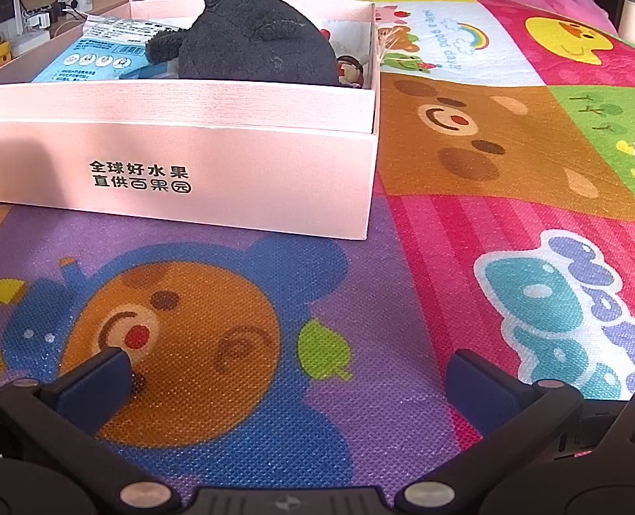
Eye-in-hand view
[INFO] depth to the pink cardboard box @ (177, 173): 0.195 m.
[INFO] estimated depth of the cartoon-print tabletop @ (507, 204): 0.242 m.
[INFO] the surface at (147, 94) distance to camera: 0.174 m.
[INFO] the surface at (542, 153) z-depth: 0.304 m.
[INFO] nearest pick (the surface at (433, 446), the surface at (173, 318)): The surface at (433, 446).
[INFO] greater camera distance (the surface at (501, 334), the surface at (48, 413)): The surface at (501, 334).
